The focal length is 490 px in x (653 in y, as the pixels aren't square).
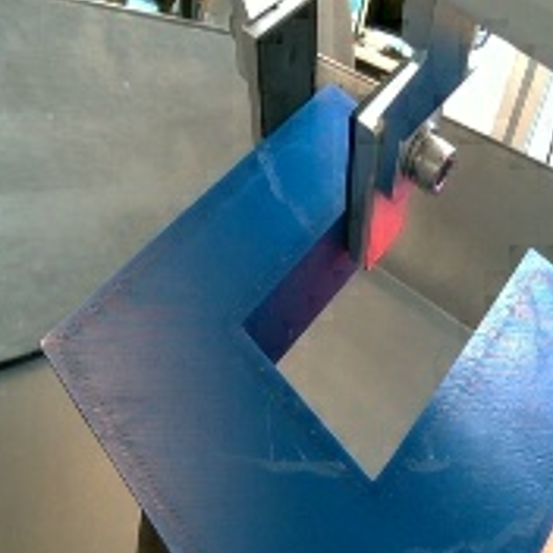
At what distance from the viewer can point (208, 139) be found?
0.48m

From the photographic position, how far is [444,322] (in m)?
0.52

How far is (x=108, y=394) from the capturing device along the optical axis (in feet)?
0.51

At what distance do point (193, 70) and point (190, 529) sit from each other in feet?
1.34

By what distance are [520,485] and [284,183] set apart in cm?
11.3

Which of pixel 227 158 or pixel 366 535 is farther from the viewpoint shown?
pixel 227 158

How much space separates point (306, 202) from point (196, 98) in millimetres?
324

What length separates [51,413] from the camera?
28.9 centimetres

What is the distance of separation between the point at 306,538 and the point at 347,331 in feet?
1.06

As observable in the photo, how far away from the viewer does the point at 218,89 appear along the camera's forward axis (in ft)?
1.66

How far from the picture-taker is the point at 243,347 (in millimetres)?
160

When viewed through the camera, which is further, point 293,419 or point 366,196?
point 366,196

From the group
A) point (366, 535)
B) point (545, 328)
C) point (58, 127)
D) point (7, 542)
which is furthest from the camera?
point (58, 127)

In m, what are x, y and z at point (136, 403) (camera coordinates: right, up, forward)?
(-0.043, -0.030, 0.152)

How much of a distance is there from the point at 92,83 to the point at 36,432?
0.22 meters

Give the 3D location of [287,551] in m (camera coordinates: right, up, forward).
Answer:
(0.003, -0.057, 0.133)

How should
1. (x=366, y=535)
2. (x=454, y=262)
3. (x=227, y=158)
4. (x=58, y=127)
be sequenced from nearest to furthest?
1. (x=366, y=535)
2. (x=58, y=127)
3. (x=227, y=158)
4. (x=454, y=262)

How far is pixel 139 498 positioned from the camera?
0.14m

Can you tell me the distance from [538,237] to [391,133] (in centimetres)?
40.1

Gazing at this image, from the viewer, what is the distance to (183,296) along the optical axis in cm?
16.9

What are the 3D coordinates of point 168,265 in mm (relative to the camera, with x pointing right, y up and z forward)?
(-38, 3, 175)

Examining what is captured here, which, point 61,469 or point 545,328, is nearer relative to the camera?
point 545,328

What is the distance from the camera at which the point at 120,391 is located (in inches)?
6.07
